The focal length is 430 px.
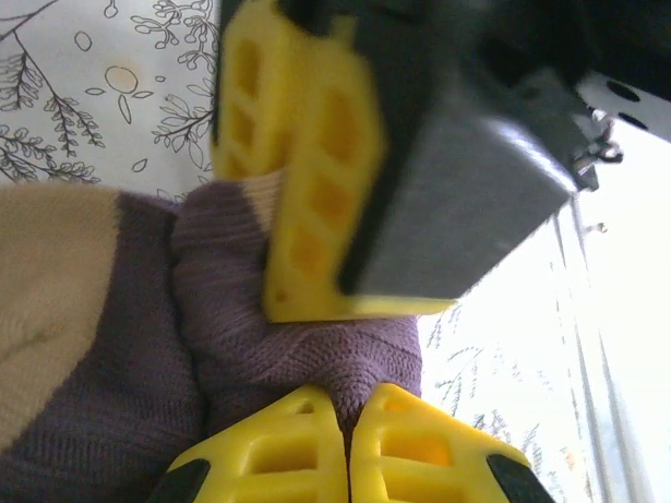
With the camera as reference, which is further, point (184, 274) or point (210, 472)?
point (184, 274)

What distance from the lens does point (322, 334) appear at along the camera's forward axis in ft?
0.28

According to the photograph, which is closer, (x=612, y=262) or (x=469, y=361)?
(x=469, y=361)

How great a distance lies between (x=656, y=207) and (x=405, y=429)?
0.50 m

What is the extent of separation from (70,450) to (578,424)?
22.9cm

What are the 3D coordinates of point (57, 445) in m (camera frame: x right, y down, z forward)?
(-0.050, 0.035, 0.076)

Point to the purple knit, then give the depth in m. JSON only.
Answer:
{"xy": [260, 340], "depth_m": 0.087}

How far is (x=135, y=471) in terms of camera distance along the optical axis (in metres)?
0.08

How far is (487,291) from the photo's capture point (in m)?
0.20

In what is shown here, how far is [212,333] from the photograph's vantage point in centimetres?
8.8

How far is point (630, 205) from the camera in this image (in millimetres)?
388

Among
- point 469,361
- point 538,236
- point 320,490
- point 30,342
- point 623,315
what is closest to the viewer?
point 320,490

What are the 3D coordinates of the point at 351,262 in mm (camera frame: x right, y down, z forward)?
(2, 2, 64)

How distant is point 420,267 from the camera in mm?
70

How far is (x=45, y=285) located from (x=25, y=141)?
0.147ft

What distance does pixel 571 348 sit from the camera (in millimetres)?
236

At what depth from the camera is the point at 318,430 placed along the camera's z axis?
0.07 metres

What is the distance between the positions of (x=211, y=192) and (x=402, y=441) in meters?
0.06
